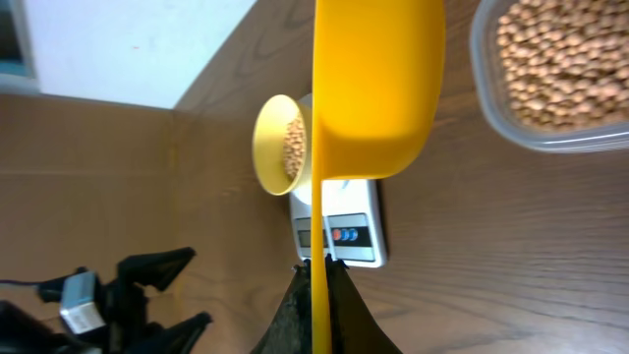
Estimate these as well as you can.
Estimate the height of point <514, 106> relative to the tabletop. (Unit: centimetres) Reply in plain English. Point <514, 106> is 5.8 centimeters above the tabletop.
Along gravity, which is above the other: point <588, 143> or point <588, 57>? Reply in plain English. The one that's higher is point <588, 143>.
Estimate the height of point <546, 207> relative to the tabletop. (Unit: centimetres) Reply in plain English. Point <546, 207> is 0.0 centimeters above the tabletop.
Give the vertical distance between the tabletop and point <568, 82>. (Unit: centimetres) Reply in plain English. Point <568, 82> is 5.3 centimeters above the tabletop.
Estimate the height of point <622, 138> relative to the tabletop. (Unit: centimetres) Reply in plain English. Point <622, 138> is 7.1 centimeters above the tabletop.
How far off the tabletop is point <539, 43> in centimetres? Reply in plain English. Relative to the tabletop, the height of point <539, 43> is 4.9 centimeters.
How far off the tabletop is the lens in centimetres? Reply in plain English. The camera is 28.5 centimeters above the tabletop.
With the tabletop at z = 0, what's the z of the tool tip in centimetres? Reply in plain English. To bring its tips level with the tabletop, the hand must descend 22.7 centimeters.
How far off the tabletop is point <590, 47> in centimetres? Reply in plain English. Relative to the tabletop, the height of point <590, 47> is 4.3 centimeters.
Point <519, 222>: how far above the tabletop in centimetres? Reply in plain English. Measured up from the tabletop, point <519, 222> is at 0.0 centimeters.
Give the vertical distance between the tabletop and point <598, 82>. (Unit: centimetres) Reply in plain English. Point <598, 82> is 5.2 centimeters above the tabletop.
